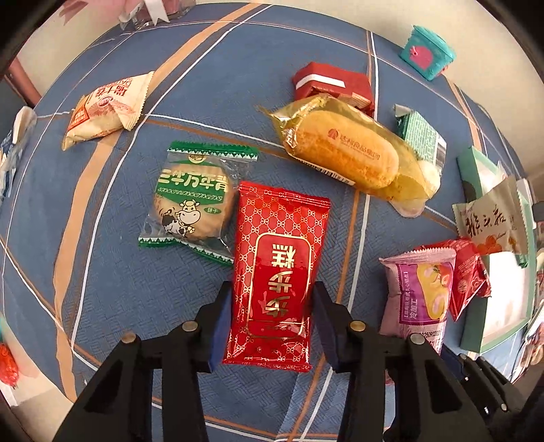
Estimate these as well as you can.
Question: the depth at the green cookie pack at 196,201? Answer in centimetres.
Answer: 11.4 cm.

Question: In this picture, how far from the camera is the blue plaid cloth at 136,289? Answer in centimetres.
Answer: 12.0 cm.

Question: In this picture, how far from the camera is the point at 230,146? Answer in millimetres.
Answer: 129 mm.

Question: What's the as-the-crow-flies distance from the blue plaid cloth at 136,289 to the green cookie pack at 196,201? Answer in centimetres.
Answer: 7.6 cm.

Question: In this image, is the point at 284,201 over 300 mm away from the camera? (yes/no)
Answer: No.

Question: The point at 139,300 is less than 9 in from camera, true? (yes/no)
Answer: Yes.

